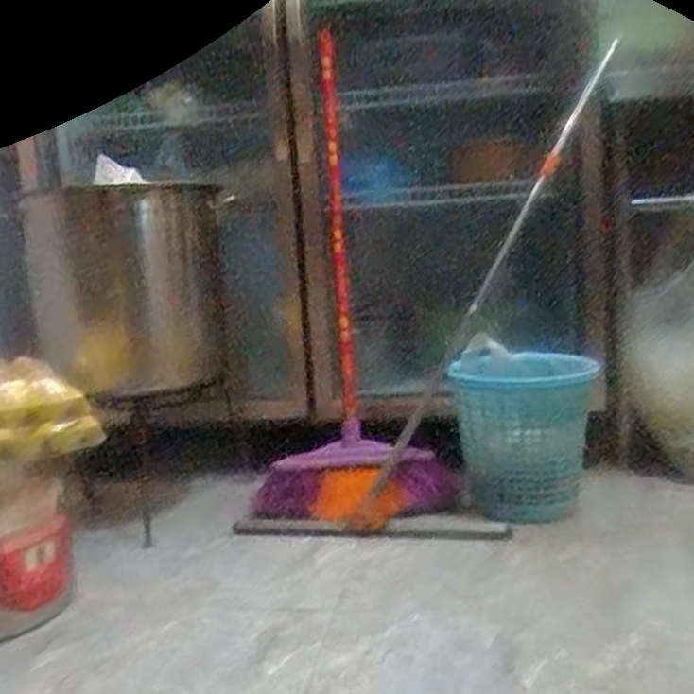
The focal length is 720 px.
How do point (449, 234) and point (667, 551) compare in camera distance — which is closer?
point (667, 551)

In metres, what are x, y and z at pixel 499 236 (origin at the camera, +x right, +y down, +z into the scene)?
(0.276, -0.199, 1.309)

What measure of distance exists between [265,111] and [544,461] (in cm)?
89.0

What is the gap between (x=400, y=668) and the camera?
0.867m

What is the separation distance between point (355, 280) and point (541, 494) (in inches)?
22.80

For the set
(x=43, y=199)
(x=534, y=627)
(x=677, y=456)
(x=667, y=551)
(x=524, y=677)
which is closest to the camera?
(x=524, y=677)

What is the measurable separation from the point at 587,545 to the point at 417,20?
104.5 cm

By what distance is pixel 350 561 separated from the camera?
3.738ft

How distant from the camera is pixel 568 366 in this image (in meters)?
1.249

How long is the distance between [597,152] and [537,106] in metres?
0.348

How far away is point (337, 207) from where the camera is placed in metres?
1.417

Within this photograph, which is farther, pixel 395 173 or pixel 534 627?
pixel 395 173

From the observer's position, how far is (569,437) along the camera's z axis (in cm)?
124.9

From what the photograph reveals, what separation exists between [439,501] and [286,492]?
0.292 metres

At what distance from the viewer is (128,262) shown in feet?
4.191

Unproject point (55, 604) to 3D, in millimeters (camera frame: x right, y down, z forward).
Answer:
(-407, 359, 1009)

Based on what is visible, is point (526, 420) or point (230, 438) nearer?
point (526, 420)

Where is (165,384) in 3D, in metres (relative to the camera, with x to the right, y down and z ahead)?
(-0.325, 0.067, 1.299)

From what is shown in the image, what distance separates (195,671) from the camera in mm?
876

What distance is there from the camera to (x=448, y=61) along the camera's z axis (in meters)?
1.445

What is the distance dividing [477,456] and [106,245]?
0.758 meters

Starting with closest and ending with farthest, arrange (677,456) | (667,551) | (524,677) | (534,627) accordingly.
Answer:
1. (524,677)
2. (534,627)
3. (667,551)
4. (677,456)

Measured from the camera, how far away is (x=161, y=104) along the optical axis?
1603 millimetres
